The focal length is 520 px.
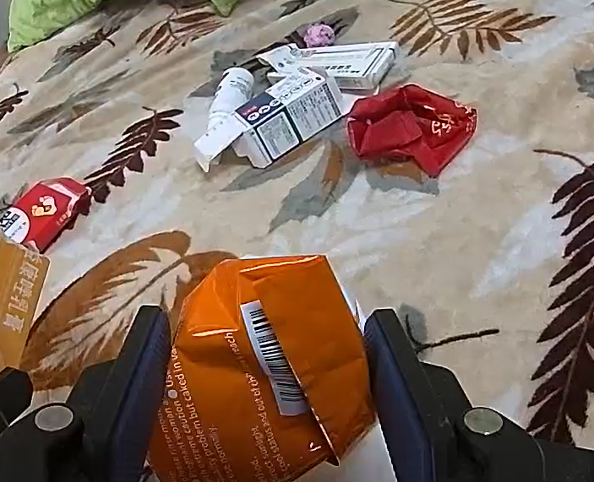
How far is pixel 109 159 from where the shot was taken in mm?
448

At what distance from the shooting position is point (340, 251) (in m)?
0.302

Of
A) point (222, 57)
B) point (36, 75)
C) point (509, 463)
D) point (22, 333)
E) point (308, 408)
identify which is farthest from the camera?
point (36, 75)

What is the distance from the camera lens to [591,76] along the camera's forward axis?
1.089 feet

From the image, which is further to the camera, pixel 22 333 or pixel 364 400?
pixel 22 333

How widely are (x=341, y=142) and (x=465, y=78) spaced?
0.111m

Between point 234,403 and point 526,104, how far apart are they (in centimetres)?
31.1

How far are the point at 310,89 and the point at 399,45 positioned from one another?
0.129 m

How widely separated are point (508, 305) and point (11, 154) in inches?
20.74

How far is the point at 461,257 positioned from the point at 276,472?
183 millimetres

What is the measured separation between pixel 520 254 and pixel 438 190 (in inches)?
2.87

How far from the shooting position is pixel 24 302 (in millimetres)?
187

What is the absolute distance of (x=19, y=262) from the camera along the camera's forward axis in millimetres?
185

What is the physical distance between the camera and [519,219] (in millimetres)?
274

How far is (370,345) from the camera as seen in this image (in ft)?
0.381

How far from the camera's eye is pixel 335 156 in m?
0.365

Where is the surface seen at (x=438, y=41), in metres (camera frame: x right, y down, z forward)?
(0.128, -0.174, 0.426)

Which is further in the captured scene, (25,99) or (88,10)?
(88,10)

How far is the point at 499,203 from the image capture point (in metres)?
0.286

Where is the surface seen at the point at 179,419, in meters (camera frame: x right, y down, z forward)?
(-0.027, 0.043, 0.116)

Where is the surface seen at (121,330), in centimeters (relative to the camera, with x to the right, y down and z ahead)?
(-10.6, 5.6, 30.1)

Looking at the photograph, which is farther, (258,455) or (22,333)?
(22,333)

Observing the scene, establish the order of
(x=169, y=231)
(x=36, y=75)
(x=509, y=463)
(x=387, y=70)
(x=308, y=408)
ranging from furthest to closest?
(x=36, y=75)
(x=387, y=70)
(x=169, y=231)
(x=308, y=408)
(x=509, y=463)
